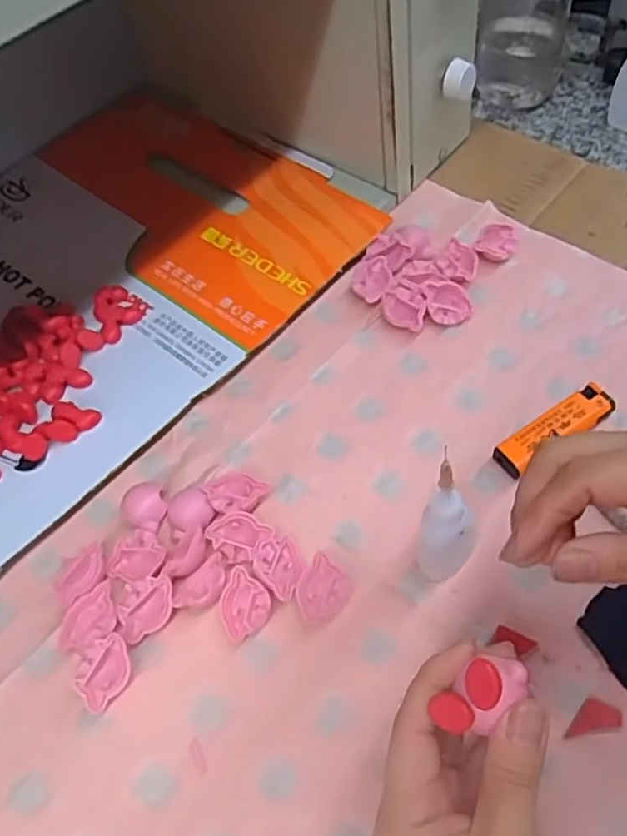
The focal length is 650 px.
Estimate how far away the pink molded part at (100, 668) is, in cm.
33.2
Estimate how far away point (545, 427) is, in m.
0.392
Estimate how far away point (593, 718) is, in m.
0.314
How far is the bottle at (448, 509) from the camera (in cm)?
32.9
